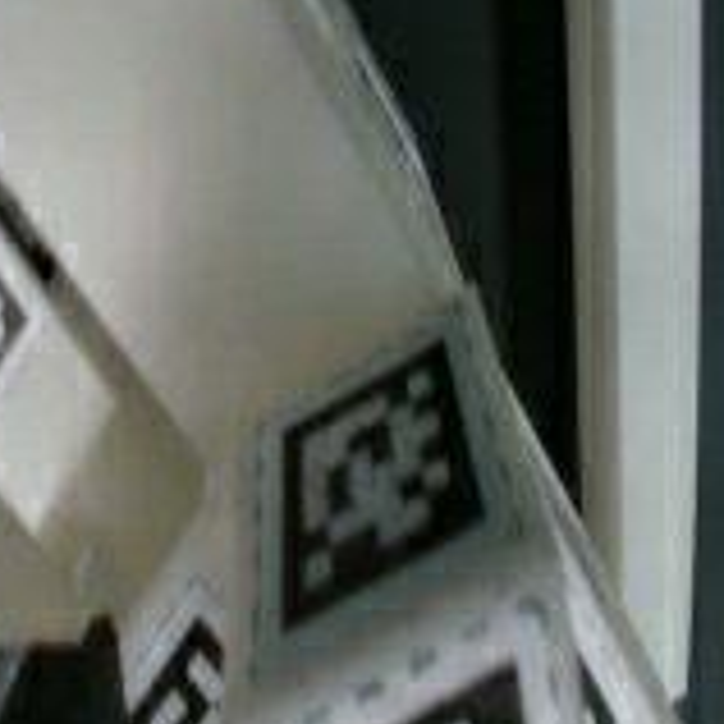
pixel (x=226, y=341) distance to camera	10.4 centimetres
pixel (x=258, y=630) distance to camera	7.9 centimetres
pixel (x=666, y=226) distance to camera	17.0 centimetres
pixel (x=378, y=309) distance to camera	10.3 centimetres
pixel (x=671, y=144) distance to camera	16.5 centimetres
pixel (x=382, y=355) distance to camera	9.8 centimetres
